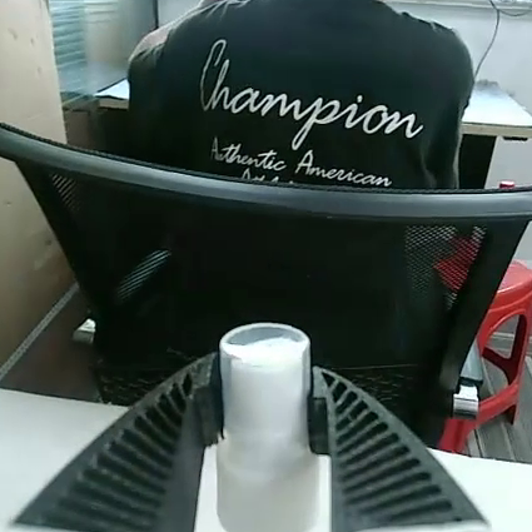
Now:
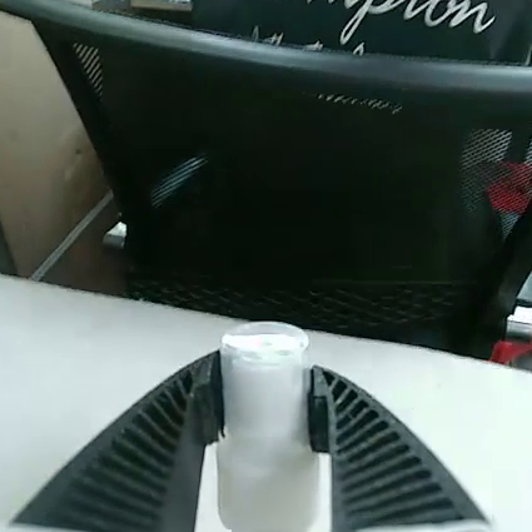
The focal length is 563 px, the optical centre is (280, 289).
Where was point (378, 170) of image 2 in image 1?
[324, 271]
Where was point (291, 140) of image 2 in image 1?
[244, 248]
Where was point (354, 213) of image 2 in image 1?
[306, 307]
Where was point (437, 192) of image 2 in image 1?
[377, 288]
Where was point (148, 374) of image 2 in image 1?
hidden
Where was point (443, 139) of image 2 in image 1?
[378, 245]
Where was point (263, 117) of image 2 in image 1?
[219, 229]
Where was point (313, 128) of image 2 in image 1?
[264, 238]
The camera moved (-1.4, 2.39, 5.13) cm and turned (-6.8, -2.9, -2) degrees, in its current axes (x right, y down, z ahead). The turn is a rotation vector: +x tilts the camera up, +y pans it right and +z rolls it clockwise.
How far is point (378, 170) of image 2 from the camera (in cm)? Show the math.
Match in image 1: (324, 271)
Lens distortion: small
Without the rotation = (324, 271) rotated by (6.8, 2.9, 2) degrees = (355, 205)
Disparity in y = 205 - 170 = 35 px
Pixels from centre = 205 - 289 = -84 px
Depth = (focal length * move down - pixels from centre * move ahead) / disparity = (563 * 2.39 - (-84) * 5.13) / 35 = (1345.57 - (-430.92)) / 35 = 1776.49 / 35 = 50.8 cm
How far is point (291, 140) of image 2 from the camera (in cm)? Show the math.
Match in image 1: (244, 248)
Lens distortion: small
Without the rotation = (244, 248) rotated by (6.8, 2.9, 2) degrees = (275, 179)
Disparity in y = 179 - 140 = 39 px
Pixels from centre = 179 - 289 = -110 px
Depth = (focal length * move down - pixels from centre * move ahead) / disparity = (563 * 2.39 - (-110) * 5.13) / 39 = (1345.57 - (-564.3)) / 39 = 1909.87 / 39 = 49.0 cm
